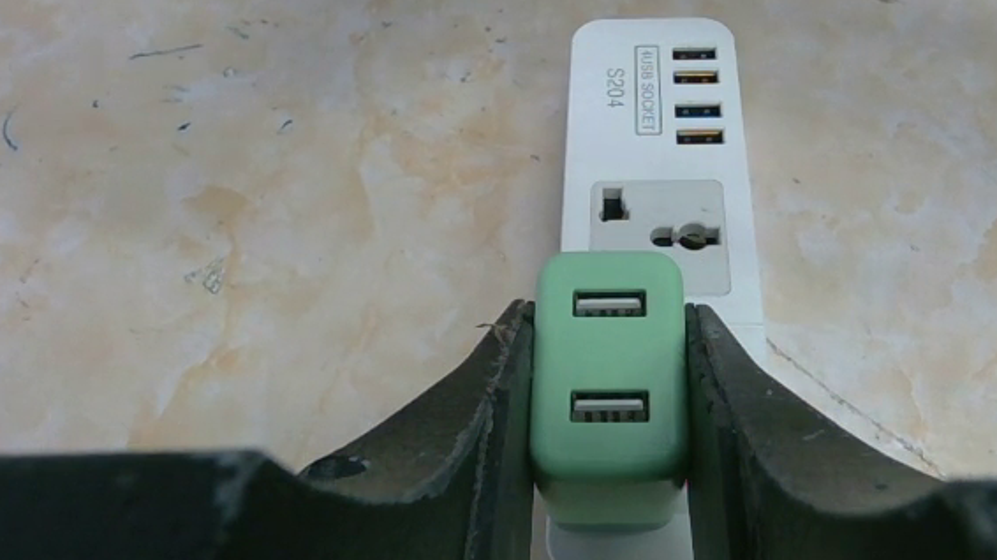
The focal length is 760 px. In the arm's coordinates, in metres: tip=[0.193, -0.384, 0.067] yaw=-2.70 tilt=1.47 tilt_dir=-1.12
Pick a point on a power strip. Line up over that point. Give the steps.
Power strip: at (654, 132)
Where the gripper would land: (613, 324)
Error right in the image ≈ 0.009 m
Error up in the image ≈ 0.071 m
Image right, in the arm's axes = (cos(yaw), sin(yaw)) = (cos(-2.70), sin(-2.70)) = (-0.904, -0.427)
Image up, in the arm's axes = (-sin(yaw), cos(yaw)) = (0.427, -0.904)
Move = error right × image right + error up × image up = 0.009 × (-0.904, -0.427) + 0.071 × (0.427, -0.904) = (0.022, -0.068) m
Target = tip + move = (0.193, -0.384) + (0.022, -0.068) = (0.215, -0.452) m
Length of the move = √(0.022² + (-0.068)²) = 0.071 m
Already lined up (within 0.02 m)? 0.071 ≥ 0.02, so no
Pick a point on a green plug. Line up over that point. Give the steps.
Green plug: at (608, 428)
Where the gripper would land: (613, 324)
Error right in the image ≈ 0.001 m
Error up in the image ≈ -0.027 m
Image right, in the arm's axes = (cos(yaw), sin(yaw)) = (cos(-2.70), sin(-2.70)) = (-0.904, -0.427)
Image up, in the arm's axes = (-sin(yaw), cos(yaw)) = (0.427, -0.904)
Move = error right × image right + error up × image up = 0.001 × (-0.904, -0.427) + (-0.027) × (0.427, -0.904) = (-0.012, 0.024) m
Target = tip + move = (0.193, -0.384) + (-0.012, 0.024) = (0.181, -0.360) m
Length of the move = √((-0.012)² + 0.024²) = 0.027 m
Already lined up (within 0.02 m)? 0.027 ≥ 0.02, so no
